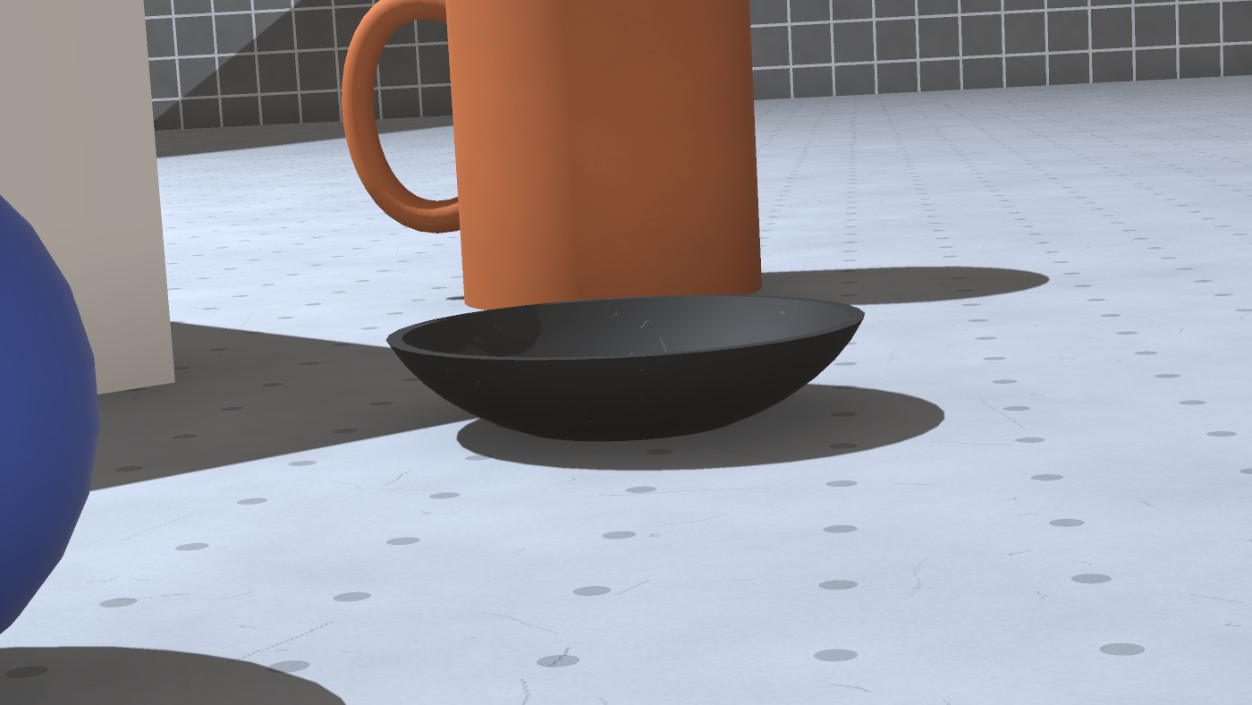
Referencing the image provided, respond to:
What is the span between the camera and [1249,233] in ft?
2.383

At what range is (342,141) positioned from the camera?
216.4cm

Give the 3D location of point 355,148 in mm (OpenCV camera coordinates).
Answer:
(-83, -62, 649)

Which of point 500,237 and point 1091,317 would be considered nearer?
point 1091,317

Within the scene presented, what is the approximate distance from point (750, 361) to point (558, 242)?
0.749ft

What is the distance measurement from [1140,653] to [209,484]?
0.187m

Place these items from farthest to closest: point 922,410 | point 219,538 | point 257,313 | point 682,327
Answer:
point 257,313 → point 682,327 → point 922,410 → point 219,538

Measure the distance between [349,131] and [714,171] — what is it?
0.119 metres

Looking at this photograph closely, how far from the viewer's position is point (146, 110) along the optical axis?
495 mm

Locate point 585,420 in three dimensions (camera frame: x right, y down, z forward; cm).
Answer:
(-0.7, 1.2, 38.4)

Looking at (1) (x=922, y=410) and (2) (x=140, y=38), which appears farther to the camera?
(2) (x=140, y=38)

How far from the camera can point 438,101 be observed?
3051 mm

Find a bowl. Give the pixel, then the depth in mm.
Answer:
(627, 381), 373 mm

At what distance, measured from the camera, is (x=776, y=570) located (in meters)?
0.292

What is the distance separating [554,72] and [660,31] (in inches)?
1.25

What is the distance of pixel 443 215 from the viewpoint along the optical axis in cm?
64.6

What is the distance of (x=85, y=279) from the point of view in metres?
0.488

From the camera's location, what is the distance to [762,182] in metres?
1.146
